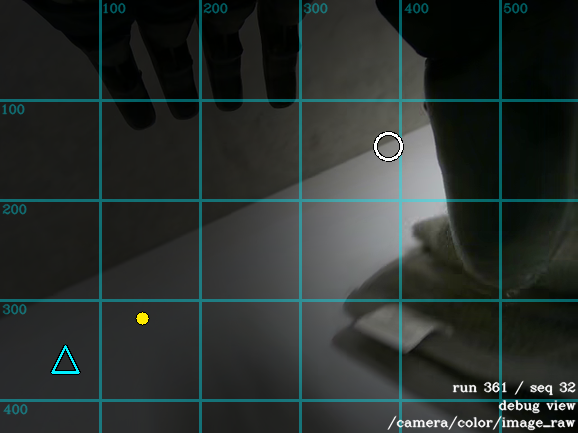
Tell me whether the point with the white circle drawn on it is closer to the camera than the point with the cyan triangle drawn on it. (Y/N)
N
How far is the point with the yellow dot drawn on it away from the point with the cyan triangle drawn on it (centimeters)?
~8.5 cm
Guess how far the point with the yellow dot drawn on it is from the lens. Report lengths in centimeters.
~40.8 cm
